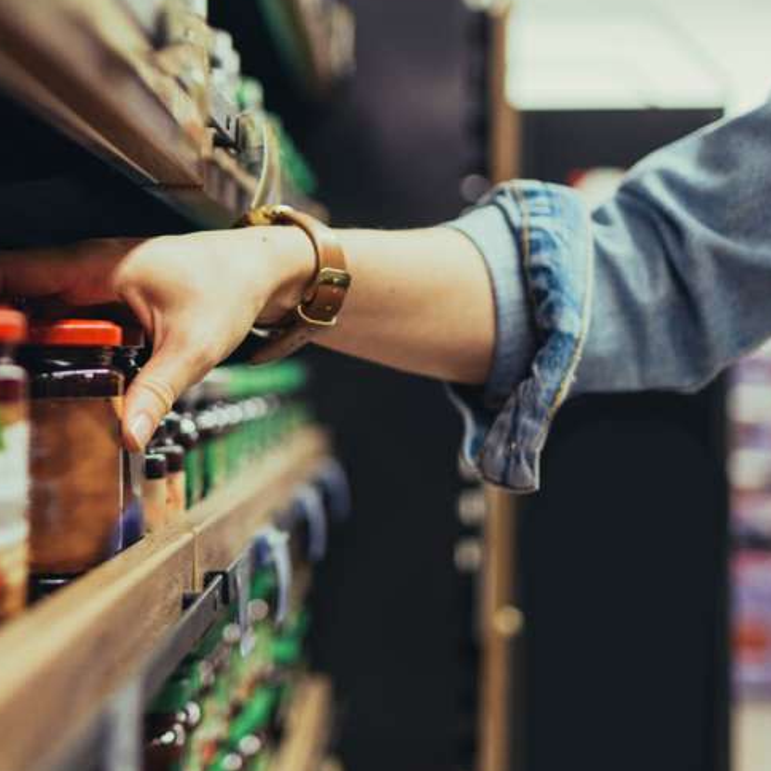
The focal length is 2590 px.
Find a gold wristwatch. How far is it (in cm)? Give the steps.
Pixel: (313, 293)
Edges: (293, 351), (308, 215)
Size in the image = √((308 - 293)² + (351 - 215)²) = 137 px
True size ≈ 7.1 cm
Depth = focal length · true size / size in the image = 2590 · 7.1 / 137 = 134.2 cm
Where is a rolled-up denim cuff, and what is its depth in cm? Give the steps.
Pixel: (529, 325)
Edges: (507, 486), (545, 185)
Size in the image = √((545 - 507)² + (486 - 185)²) = 303 px
True size ≈ 16.6 cm
Depth = focal length · true size / size in the image = 2590 · 16.6 / 303 = 141.9 cm
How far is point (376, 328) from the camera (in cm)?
140.2
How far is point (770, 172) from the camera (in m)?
1.398
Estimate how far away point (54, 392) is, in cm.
105.3
